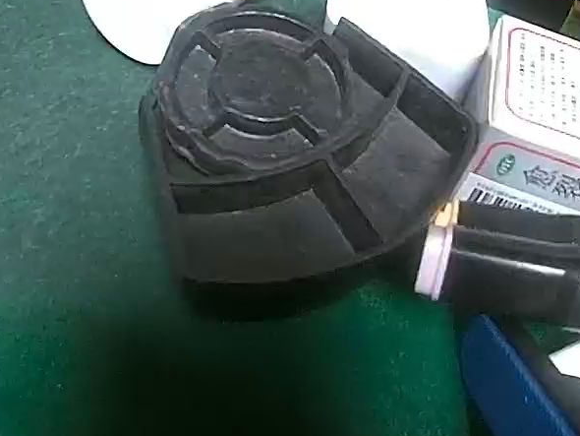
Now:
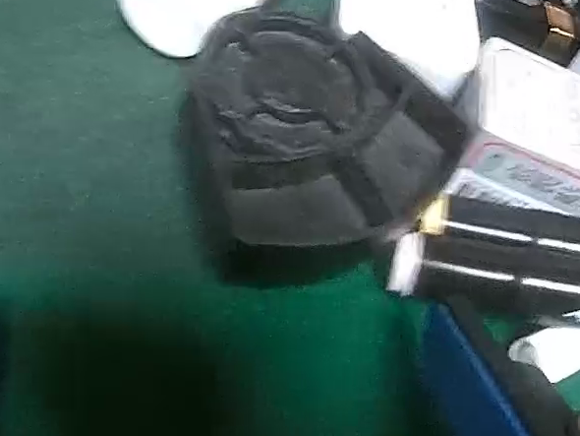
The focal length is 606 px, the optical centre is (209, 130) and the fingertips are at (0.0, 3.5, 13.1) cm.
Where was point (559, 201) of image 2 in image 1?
out of view
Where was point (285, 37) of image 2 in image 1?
[257, 35]
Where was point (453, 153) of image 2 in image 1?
[459, 155]
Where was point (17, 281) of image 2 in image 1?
out of view
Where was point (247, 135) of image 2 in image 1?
[207, 152]
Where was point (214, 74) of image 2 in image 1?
[174, 83]
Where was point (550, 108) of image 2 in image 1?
[574, 95]
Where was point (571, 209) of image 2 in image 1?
out of view
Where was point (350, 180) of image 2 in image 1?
[331, 197]
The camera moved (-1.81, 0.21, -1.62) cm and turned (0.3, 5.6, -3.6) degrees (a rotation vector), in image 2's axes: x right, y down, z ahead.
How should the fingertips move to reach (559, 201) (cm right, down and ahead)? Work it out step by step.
Match in image 1: out of view, so can't triangulate
Estimated depth: about 13.5 cm
Right of the camera: about 8.9 cm
Down from the camera: about 1.8 cm
From the fingertips = (right, down, depth) - fingertips = (8.9, 1.8, 13.5) - (0.0, 3.5, 13.1) = (8.9, -1.7, 0.4) cm
Would the fingertips close on that exact spot? no
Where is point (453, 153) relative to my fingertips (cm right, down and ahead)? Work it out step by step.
Match in image 1: (459, 155)
Lens distortion: large, but it mostly cancels out here
Corrected for the turn = (459, 155) rotated by (-0.3, -5.6, 3.6) degrees = (390, 171)
Parallax in x = 390 - 453 = -63 px
Pixels from centre = 390 - 209 = 181 px
Depth = (focal length * move right - pixels from centre * move ahead) / parallax = (606 * (-1.81) - 181 * (-1.62)) / (-63) = (-1096.86 - (-293.22)) / (-63) = -803.64 / (-63) = 12.8 cm
Right of the camera: about 5.5 cm
Down from the camera: about 0.5 cm
From the fingertips = (right, down, depth) - fingertips = (5.5, 0.5, 12.8) - (0.0, 3.5, 13.1) = (5.5, -3.0, -0.3) cm
Would the fingertips close on that exact spot? no
